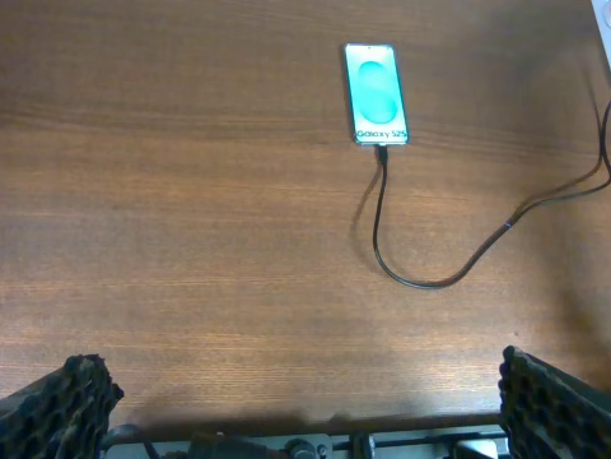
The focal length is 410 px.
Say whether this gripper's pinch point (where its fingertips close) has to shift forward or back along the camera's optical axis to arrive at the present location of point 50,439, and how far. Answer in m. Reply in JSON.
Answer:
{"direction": "back", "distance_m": 0.019}

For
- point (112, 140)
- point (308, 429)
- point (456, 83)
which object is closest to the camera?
point (308, 429)

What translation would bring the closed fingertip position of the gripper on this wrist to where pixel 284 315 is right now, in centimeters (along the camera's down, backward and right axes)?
(5.7, -34.5, -2.2)

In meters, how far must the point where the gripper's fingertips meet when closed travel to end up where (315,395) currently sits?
0.354

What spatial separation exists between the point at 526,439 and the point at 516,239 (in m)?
0.479

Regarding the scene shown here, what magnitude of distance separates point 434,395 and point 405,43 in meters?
0.457

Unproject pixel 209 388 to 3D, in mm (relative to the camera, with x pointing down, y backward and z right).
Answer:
(157, -408, -95)

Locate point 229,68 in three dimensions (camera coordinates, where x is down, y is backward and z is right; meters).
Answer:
(-0.201, -0.515, -0.094)

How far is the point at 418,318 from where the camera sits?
46.3cm

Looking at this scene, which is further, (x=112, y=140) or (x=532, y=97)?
(x=532, y=97)

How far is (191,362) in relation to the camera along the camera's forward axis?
0.412 m

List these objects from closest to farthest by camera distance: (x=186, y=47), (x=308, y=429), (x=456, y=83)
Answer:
(x=308, y=429), (x=186, y=47), (x=456, y=83)

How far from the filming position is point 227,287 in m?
0.439

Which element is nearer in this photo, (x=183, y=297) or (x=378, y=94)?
(x=183, y=297)

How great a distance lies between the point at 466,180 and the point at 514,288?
14.5cm

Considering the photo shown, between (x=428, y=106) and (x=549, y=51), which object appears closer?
(x=428, y=106)

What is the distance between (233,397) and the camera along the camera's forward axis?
40.9cm

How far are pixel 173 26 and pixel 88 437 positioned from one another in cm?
54.0

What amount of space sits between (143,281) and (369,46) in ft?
1.345

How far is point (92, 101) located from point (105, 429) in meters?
0.468

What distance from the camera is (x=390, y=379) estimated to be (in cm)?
43.9

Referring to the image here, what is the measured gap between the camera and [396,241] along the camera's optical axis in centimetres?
48.5

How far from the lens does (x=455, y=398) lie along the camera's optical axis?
1.457 ft

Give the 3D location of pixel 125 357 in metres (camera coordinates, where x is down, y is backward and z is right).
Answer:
(0.125, -0.404, -0.176)

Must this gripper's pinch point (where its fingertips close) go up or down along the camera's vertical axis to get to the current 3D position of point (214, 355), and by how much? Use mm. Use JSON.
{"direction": "down", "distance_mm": 93}

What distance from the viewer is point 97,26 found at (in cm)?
50.2

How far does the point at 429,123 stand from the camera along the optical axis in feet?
1.774
